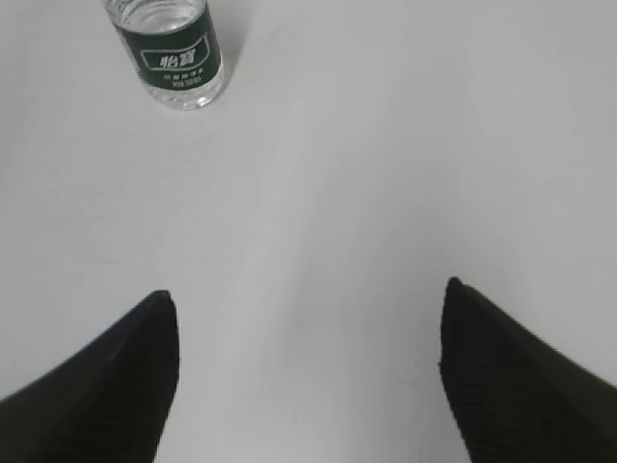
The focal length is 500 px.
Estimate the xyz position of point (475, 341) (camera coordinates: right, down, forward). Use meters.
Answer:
(0.033, 0.022, 0.100)

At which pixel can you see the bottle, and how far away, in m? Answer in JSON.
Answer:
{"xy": [171, 49], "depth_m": 0.310}

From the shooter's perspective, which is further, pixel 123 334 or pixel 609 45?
pixel 609 45

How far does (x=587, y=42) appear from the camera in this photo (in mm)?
401

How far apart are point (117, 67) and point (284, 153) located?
0.154 metres

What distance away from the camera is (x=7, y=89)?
0.384 m

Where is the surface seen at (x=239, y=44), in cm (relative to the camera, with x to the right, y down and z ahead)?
(-5.6, -15.1, 40.3)

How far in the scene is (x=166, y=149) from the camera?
14.24 inches

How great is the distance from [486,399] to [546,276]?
253 mm

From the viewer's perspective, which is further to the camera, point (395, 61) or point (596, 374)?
point (395, 61)

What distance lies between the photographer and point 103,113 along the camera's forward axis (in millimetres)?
375

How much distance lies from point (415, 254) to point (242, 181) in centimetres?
12.8

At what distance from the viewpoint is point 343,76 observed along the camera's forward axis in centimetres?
38.9

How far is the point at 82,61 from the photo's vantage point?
1.296ft

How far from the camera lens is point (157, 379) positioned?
0.351 ft

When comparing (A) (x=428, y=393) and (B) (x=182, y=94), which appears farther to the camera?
(B) (x=182, y=94)

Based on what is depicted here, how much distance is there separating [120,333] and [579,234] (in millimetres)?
318

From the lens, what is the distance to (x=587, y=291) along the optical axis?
0.317 m
